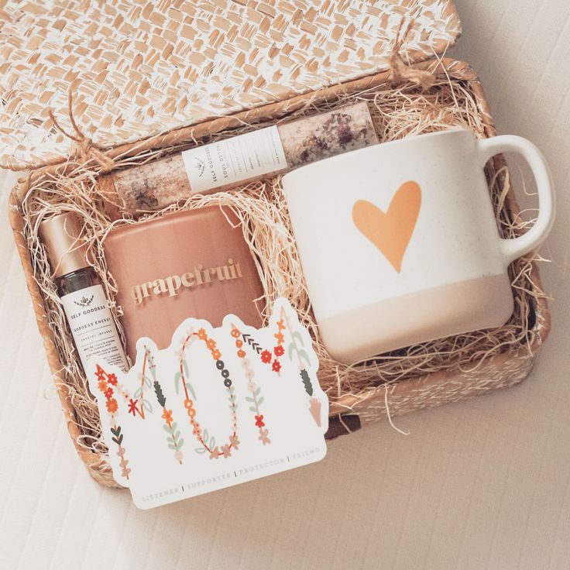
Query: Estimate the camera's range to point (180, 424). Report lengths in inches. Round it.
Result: Somewhere near 18 inches.
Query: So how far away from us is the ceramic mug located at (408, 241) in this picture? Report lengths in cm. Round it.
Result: The depth is 43 centimeters.
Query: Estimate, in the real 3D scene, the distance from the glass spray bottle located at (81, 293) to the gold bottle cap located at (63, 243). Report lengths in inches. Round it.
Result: ~1 inch
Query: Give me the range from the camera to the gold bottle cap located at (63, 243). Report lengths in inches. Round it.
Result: The camera is 19 inches from the gold bottle cap located at (63, 243).
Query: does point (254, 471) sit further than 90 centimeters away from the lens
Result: No
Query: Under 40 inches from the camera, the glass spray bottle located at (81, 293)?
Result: Yes
